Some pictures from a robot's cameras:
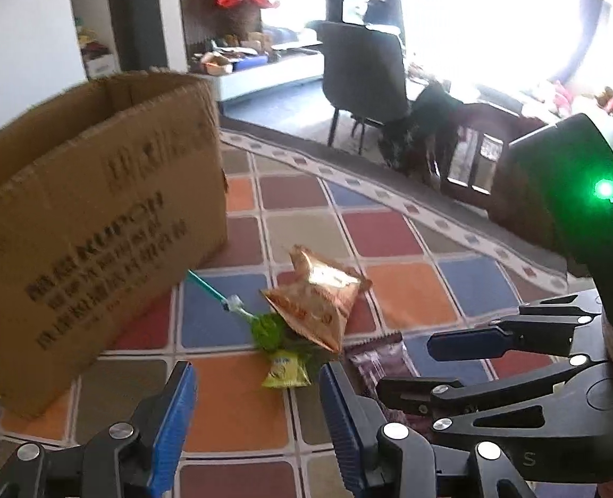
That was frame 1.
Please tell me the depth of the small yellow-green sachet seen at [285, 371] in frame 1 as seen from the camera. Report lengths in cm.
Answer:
18.6
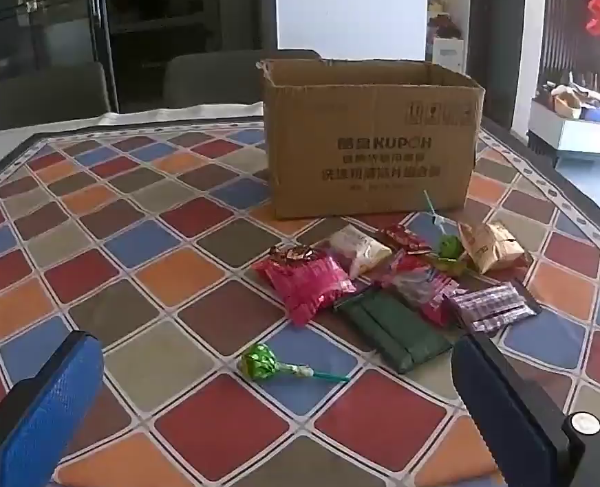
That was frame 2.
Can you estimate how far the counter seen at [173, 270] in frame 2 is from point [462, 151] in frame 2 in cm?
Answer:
32.9
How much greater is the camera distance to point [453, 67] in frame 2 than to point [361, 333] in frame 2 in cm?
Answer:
314.5
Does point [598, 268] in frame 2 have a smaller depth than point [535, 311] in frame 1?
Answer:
no
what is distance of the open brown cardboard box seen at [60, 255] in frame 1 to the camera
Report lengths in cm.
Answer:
13.7
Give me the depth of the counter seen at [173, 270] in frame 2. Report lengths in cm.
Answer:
39.2
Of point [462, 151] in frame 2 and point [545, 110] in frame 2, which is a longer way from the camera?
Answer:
point [545, 110] in frame 2
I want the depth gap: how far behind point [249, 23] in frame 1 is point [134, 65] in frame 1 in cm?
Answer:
45.8
